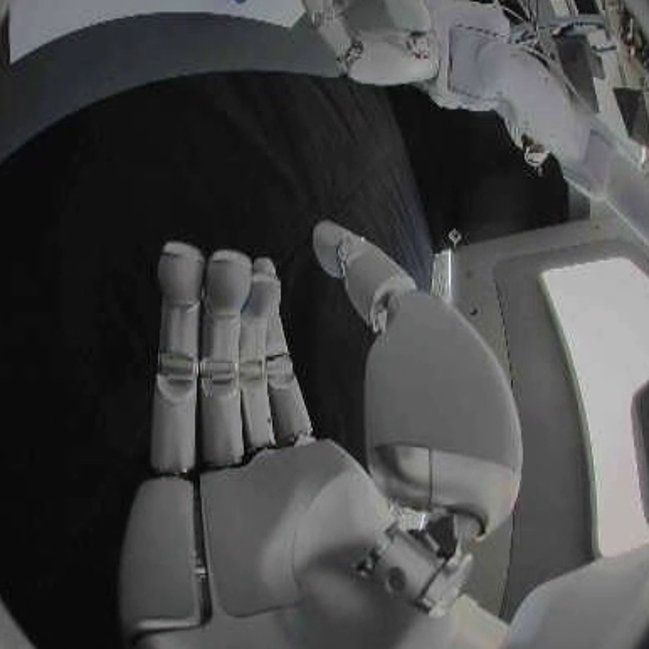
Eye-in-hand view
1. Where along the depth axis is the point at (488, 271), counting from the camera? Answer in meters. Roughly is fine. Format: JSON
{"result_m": 2.38}
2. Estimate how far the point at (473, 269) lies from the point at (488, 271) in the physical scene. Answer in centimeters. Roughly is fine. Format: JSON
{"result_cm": 22}
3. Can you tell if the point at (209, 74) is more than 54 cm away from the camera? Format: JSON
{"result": false}
